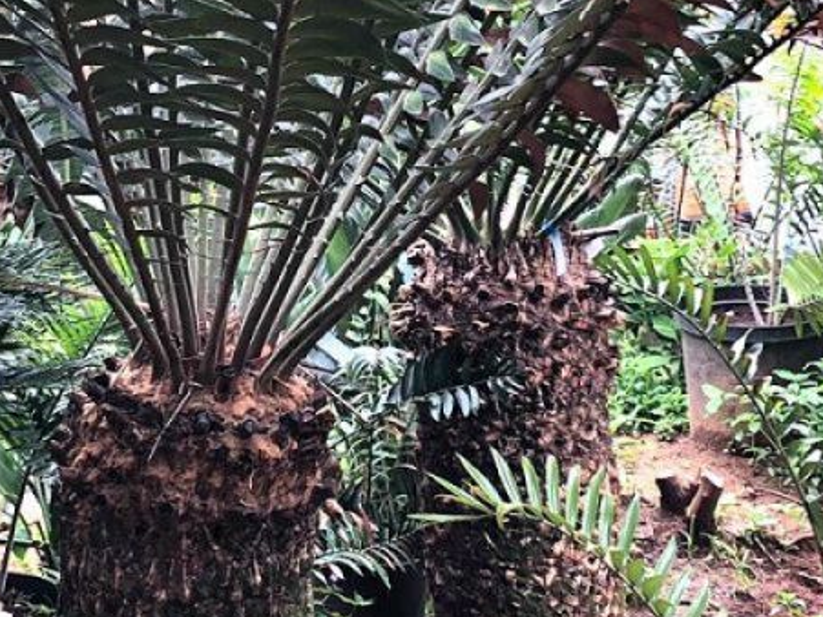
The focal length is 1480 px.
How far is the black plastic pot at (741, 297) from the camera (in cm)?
629.7
